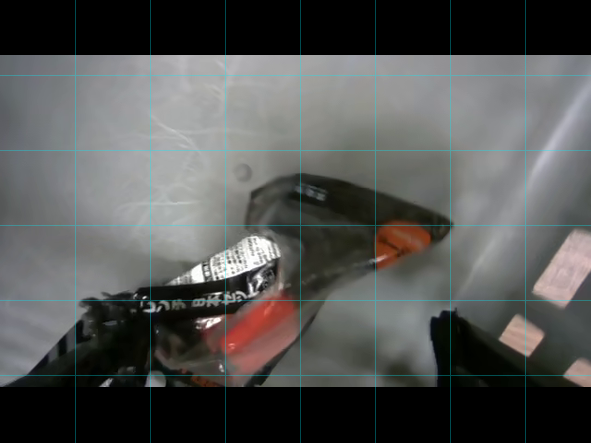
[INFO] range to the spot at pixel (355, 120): 11.2 cm
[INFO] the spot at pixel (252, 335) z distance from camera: 9.3 cm
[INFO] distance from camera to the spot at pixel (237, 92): 10.9 cm
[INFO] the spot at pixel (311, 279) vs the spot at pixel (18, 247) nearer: The spot at pixel (311, 279)
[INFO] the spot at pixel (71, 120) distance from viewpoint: 11.0 cm
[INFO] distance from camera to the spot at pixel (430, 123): 11.2 cm
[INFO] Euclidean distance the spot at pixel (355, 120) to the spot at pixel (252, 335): 8.3 cm
